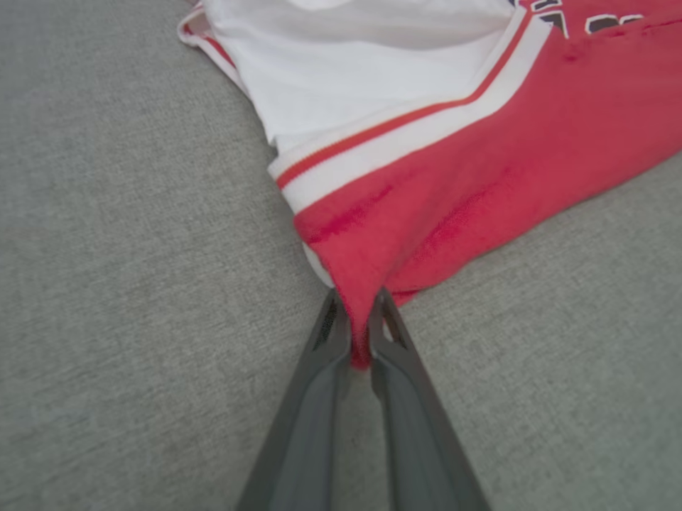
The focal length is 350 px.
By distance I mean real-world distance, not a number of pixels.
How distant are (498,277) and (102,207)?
131 mm

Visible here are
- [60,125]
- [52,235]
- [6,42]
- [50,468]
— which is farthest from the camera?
[6,42]

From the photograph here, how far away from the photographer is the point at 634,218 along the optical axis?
0.444 ft

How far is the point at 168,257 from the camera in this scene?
10.8 cm

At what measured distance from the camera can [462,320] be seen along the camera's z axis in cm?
10.7

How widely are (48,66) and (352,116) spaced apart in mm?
128

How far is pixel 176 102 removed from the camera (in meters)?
0.141

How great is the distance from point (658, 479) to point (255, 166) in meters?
0.166

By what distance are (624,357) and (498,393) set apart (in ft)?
0.167

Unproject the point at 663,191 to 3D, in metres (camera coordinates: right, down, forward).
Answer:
(0.147, -0.030, 0.146)

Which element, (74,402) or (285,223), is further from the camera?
(285,223)

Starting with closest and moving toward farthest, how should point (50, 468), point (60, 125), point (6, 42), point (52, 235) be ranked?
1. point (50, 468)
2. point (52, 235)
3. point (60, 125)
4. point (6, 42)

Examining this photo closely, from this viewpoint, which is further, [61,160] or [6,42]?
[6,42]

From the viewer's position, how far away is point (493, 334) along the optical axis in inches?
4.16

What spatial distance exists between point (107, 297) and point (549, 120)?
0.178 m

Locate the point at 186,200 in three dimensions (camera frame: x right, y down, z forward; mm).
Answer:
(-50, -18, 118)

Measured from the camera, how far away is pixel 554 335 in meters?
0.108

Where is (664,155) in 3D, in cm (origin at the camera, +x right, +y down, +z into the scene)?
(15.8, -4.9, 15.6)

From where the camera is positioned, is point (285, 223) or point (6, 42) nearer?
point (285, 223)

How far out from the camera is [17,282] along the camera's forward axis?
0.330 ft

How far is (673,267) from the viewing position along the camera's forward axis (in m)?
0.127

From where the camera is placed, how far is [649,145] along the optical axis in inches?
6.02

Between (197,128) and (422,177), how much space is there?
85mm
